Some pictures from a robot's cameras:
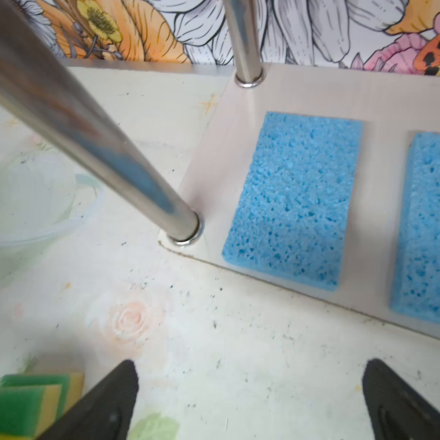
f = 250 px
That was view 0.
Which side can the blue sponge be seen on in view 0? right
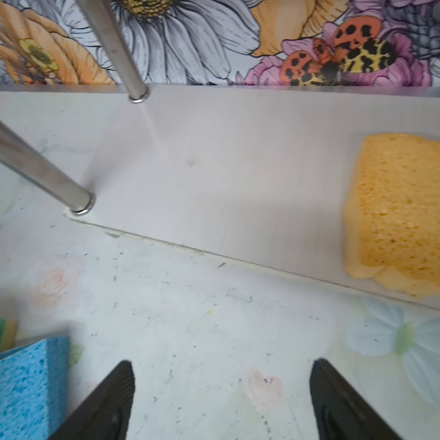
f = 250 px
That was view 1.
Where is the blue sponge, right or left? left
